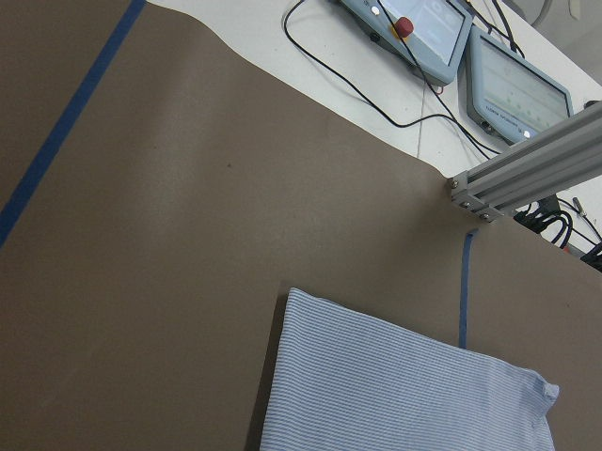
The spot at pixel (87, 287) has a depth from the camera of 0.28 meters.
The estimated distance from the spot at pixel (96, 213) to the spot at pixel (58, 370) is 0.10 meters.
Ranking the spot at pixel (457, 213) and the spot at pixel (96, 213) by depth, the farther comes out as the spot at pixel (457, 213).
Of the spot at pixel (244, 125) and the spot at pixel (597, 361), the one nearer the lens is the spot at pixel (244, 125).
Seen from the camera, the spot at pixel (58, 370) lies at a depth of 0.26 meters.
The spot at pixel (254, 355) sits 0.32 meters from the camera.
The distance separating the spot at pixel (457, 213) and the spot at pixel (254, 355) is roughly 0.29 meters.
